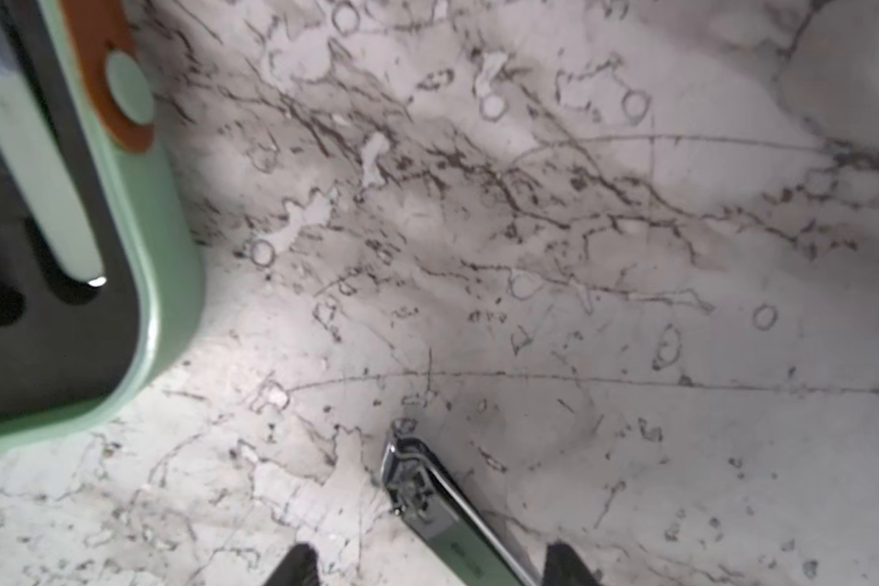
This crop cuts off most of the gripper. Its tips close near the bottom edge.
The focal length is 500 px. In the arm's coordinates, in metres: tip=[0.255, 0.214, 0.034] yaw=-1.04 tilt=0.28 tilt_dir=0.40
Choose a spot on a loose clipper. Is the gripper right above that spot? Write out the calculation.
Loose clipper: at (455, 526)
Where the gripper would land: (434, 525)
Error right in the image ≈ 0.004 m
Error up in the image ≈ 0.000 m
Image right, in the arm's axes = (cos(yaw), sin(yaw)) = (cos(-1.04), sin(-1.04)) = (0.506, -0.862)
Image up, in the arm's axes = (-sin(yaw), cos(yaw)) = (0.862, 0.506)
Move = error right * image right + error up * image up = 0.004 * (0.506, -0.862) + 0.000 * (0.862, 0.506) = (0.002, -0.003) m
Target = tip + move = (0.255, 0.214) + (0.002, -0.003) = (0.257, 0.211) m
Distance to move = sqrt(0.002^2 + (-0.003)^2) = 0.004 m
Lined up (within 0.02 m)? 0.004 < 0.02, so yes
